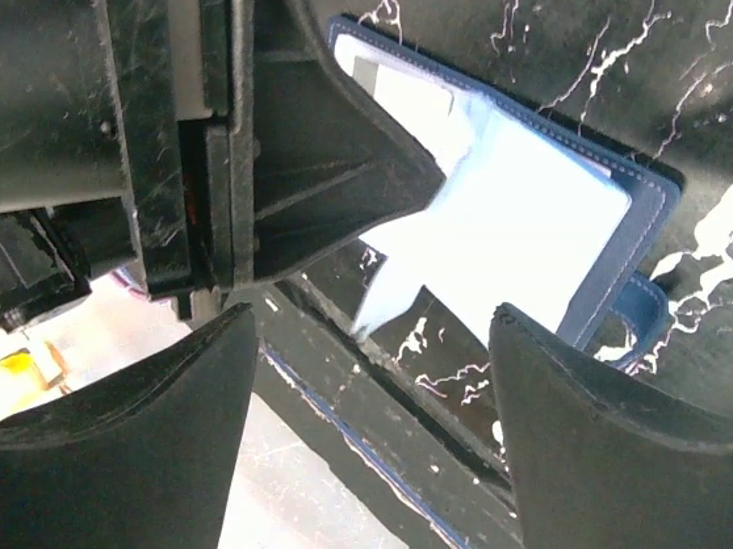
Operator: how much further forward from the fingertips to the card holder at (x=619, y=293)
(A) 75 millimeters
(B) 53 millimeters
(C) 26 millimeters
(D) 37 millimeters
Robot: D
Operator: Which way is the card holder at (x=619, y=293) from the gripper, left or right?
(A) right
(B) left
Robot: A
